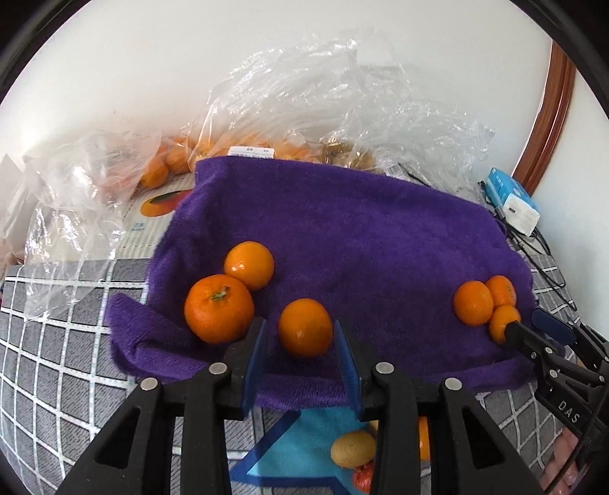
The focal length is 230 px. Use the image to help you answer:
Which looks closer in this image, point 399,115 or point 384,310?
point 384,310

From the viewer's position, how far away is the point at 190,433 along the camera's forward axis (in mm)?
44

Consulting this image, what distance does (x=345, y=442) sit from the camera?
0.097 meters

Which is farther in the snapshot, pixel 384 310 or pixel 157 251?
pixel 384 310

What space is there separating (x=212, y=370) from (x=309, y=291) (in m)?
0.106

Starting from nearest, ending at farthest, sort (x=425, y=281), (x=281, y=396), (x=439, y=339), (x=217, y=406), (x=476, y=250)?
1. (x=217, y=406)
2. (x=281, y=396)
3. (x=439, y=339)
4. (x=425, y=281)
5. (x=476, y=250)

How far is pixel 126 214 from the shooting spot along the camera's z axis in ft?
0.678

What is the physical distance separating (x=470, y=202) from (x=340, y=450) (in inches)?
11.73

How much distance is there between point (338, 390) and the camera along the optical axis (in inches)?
3.97

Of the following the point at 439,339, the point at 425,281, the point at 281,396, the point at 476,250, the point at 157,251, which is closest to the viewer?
the point at 281,396

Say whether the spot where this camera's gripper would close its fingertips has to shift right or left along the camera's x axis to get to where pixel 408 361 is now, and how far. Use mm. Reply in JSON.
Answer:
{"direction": "right", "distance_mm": 76}

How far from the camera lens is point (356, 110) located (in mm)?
263

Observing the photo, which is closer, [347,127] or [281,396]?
[281,396]

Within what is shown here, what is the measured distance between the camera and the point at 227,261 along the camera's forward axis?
15.0cm

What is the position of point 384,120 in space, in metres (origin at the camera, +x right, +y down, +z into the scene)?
(0.114, -0.196, 0.262)

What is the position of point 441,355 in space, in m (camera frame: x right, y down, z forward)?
(0.107, 0.069, 0.145)

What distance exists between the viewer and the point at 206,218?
169mm

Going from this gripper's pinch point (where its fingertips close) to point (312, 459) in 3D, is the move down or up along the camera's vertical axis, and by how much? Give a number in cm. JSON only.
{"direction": "down", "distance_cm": 7.9}

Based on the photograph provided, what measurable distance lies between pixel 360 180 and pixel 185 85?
0.284m

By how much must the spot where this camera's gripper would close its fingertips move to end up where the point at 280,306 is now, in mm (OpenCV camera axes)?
(-14, -6, 29)

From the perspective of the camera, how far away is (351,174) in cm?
22.8

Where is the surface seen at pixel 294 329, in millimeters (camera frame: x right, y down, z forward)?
(-4, 36, 125)

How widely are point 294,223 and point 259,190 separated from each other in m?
0.050

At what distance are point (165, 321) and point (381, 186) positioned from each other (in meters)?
0.232

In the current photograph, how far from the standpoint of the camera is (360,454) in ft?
0.301

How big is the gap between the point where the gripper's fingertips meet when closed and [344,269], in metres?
0.071

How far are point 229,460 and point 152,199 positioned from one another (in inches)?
10.40
